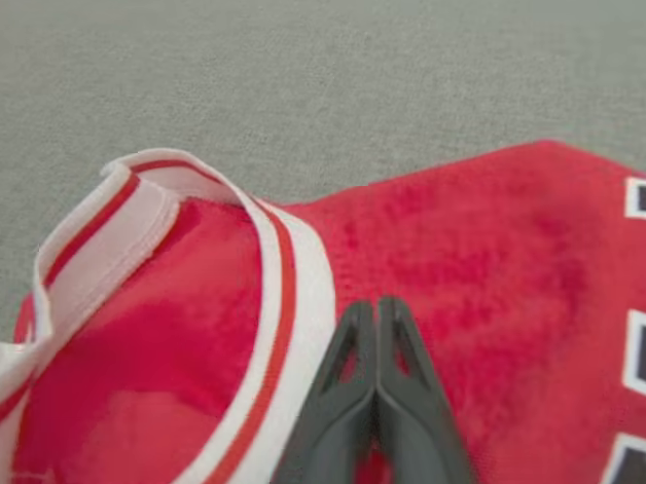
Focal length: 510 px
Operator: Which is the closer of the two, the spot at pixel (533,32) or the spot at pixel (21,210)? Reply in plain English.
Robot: The spot at pixel (21,210) is closer.
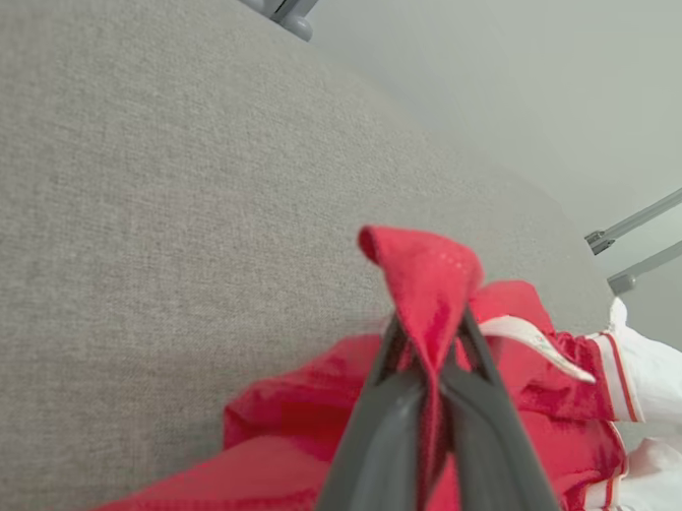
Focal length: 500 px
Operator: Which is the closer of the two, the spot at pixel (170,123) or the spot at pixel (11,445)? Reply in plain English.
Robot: The spot at pixel (11,445) is closer.
